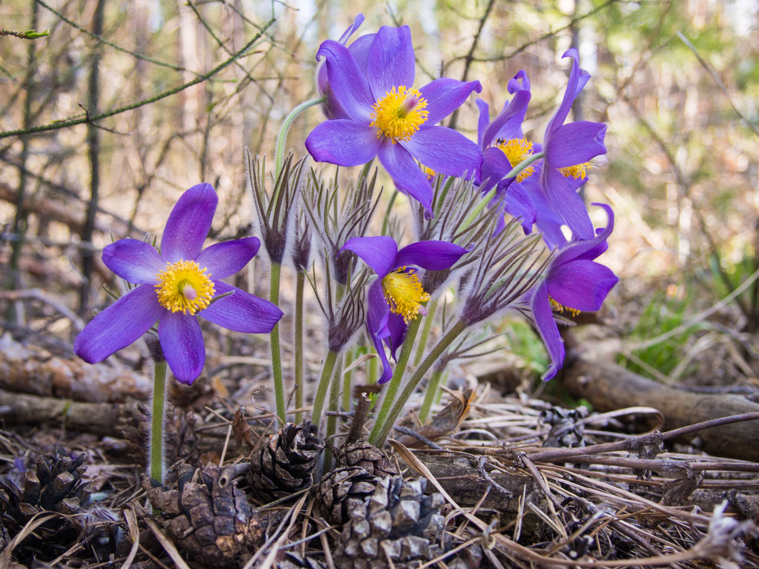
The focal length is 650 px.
What is the depth value of the hairy green stem at <276, 346>? I need it in metres.
=> 0.228
The flower center at <184, 286> is how far from the camera? I need it in metres.
=> 0.204
Would you say the pine cone at <285, 462> sits under 0.09 m away from the camera?
=> No.
So how far away from us is the purple pasque flower at <177, 290> in this picture? I need it in metres.
=> 0.204
Looking at this photo, what's the depth of the violet petal at <119, 324>? I need it in metres.
=> 0.202
Would you say the spot at <581, 225> lies more than 0.51 m from where the camera is?
=> No.
Depth to the spot at <462, 221>, please. I need it in metres.
=> 0.213
